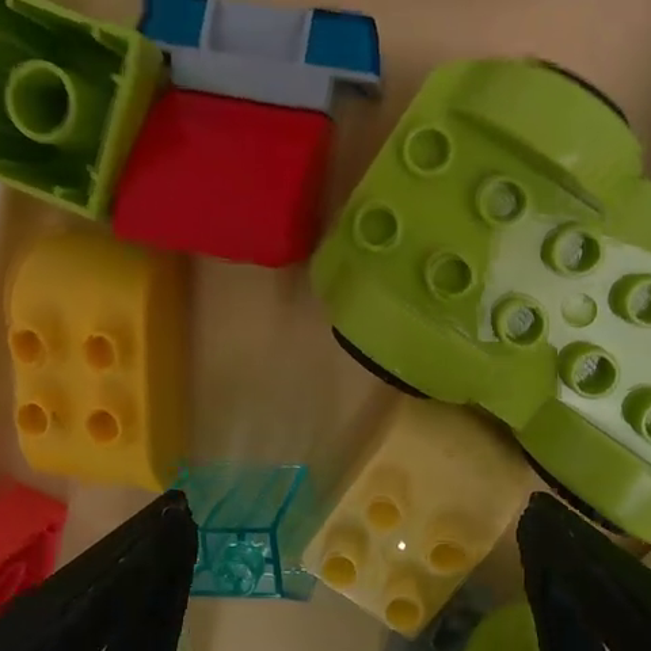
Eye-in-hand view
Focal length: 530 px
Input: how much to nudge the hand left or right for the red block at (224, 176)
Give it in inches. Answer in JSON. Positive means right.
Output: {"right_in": -0.9}
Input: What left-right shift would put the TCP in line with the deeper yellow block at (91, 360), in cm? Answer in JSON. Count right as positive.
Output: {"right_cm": -5.6}
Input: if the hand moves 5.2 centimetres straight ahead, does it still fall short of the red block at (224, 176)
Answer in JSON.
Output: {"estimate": false}
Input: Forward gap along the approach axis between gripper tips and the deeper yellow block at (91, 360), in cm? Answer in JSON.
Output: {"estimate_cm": 2.9}
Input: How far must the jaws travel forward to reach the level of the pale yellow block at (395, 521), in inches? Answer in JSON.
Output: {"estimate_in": 0.5}
